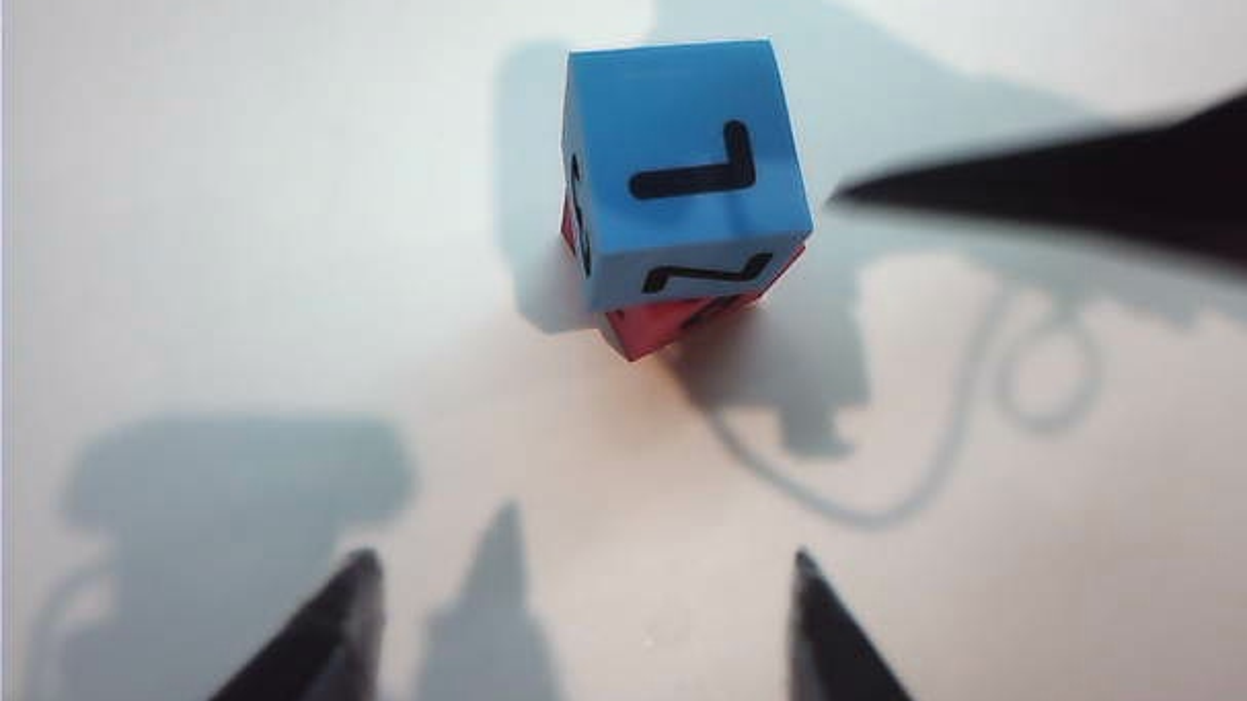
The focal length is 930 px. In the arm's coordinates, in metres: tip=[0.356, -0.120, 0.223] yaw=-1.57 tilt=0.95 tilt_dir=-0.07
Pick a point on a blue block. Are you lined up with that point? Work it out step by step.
Blue block: pixel (687, 202)
Where the gripper would land if lowered straight down: (564, 630)
Offset right in the picture ≈ 0.020 m
Offset up in the picture ≈ 0.087 m
Picture right, in the arm's axes = (cos(yaw), sin(yaw)) = (cos(-1.57), sin(-1.57)) = (0.001, -1.000)
Picture up, in the arm's axes = (-sin(yaw), cos(yaw)) = (1.000, 0.001)
Move = offset right * picture right + offset up * picture up = 0.020 * (0.001, -1.000) + 0.087 * (1.000, 0.001) = (0.087, -0.020) m
Target = tip + move = (0.356, -0.120) + (0.087, -0.020) = (0.443, -0.140) m
Distance to move = sqrt(0.087^2 + (-0.020)^2) = 0.089 m
Lined up (within 0.02 m)? 0.089 >= 0.02, so no
